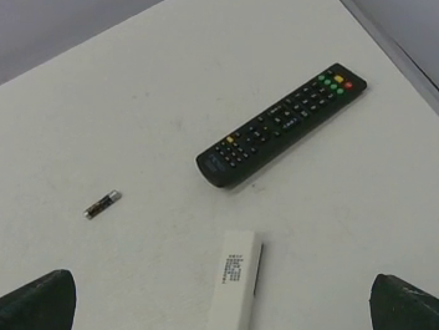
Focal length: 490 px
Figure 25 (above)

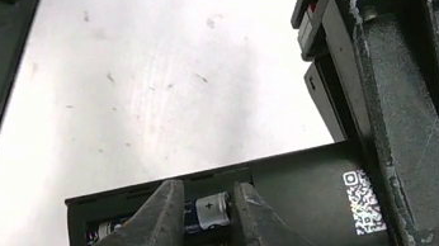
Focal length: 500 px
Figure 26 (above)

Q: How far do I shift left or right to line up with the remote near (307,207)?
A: Right by 0.029 m.
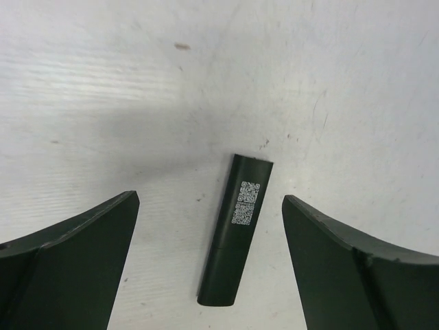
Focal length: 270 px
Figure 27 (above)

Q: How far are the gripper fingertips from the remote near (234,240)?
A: Around 0.120 m.
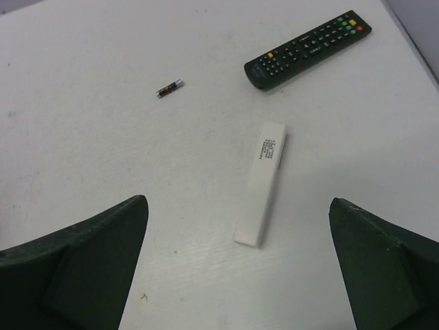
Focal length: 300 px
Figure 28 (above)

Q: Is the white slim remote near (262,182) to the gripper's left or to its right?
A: Right.
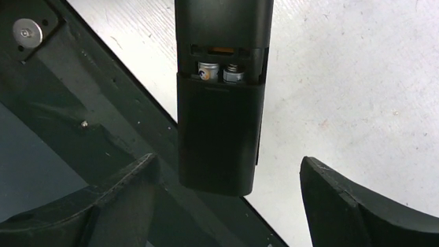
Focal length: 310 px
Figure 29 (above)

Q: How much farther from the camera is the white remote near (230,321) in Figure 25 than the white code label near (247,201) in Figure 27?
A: 0.139 m.
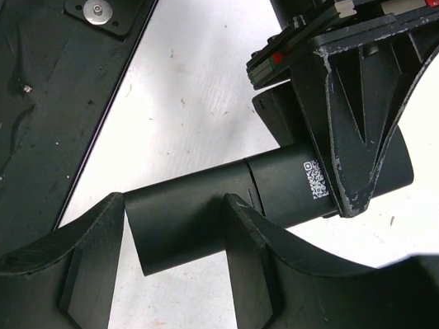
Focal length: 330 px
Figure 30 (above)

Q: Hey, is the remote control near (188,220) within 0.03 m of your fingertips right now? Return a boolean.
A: True
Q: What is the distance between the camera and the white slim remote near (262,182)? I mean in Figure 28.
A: Around 0.349 m.
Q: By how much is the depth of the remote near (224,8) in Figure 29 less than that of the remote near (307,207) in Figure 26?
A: 0.025 m.
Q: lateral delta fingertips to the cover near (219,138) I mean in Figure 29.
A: Left by 0.004 m.
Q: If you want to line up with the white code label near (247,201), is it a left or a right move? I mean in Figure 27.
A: Right.
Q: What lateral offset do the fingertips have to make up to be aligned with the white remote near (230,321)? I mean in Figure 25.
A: Right by 0.003 m.
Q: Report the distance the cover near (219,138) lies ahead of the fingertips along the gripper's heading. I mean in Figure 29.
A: Around 0.006 m.
